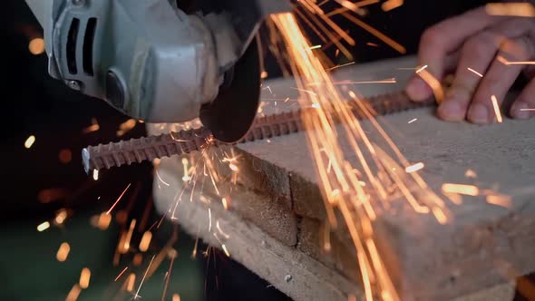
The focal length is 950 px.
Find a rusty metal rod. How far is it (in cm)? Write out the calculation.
Pixel: (201, 136)
Edges: (84, 160), (430, 101)
Size in the image = √((430 − 84)² + (160 − 101)²) = 351 px
Physical size ≈ 23.0 cm
Depth = focal length × physical size ÷ size in the image = 950 × 23.0 ÷ 351 = 62.3 cm
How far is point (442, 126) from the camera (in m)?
0.63
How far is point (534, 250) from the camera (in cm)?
53.4
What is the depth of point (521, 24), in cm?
67.8
